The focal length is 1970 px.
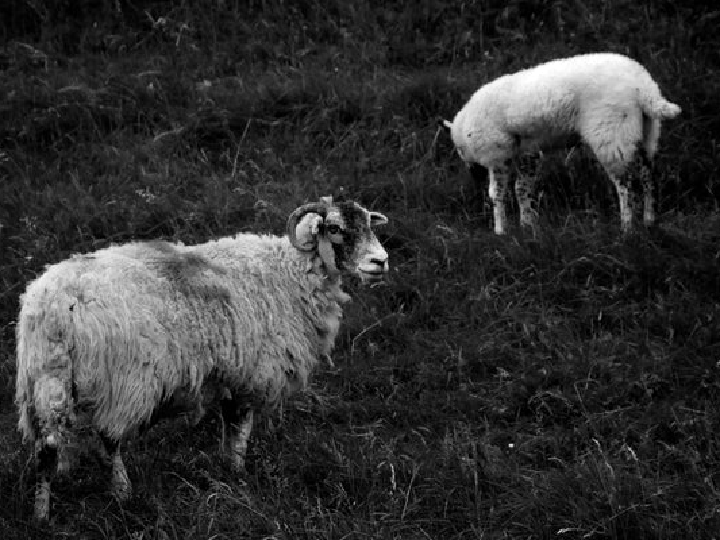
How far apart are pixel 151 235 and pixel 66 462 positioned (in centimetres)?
823

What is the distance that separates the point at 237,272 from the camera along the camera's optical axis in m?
12.5

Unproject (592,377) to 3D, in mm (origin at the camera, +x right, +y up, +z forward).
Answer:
(1566, -724, 13287)

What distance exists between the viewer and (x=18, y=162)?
2136 cm

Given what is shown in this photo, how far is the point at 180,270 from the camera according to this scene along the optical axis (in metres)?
11.8

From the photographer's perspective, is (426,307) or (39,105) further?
(39,105)

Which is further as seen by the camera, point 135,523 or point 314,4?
point 314,4

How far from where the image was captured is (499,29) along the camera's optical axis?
76.2ft

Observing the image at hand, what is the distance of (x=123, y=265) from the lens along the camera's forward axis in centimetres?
1125

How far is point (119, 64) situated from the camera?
2426 centimetres

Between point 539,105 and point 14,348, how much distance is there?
5.52m

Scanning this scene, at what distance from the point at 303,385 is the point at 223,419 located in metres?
0.71

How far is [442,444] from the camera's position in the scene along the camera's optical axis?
38.0 ft

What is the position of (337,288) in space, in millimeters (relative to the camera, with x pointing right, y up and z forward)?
(-153, -121, 13085)

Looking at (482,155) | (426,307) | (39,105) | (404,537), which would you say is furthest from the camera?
(39,105)

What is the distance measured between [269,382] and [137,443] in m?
1.00

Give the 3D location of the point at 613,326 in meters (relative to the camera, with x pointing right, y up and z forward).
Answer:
(1.88, -0.42, 14.61)

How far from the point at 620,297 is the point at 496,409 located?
2563mm

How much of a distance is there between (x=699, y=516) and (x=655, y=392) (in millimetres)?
3576

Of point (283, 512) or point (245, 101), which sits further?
point (245, 101)

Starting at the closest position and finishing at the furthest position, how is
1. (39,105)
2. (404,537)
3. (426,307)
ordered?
(404,537), (426,307), (39,105)

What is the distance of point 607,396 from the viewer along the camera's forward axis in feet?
41.9

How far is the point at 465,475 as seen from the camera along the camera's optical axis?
34.7ft
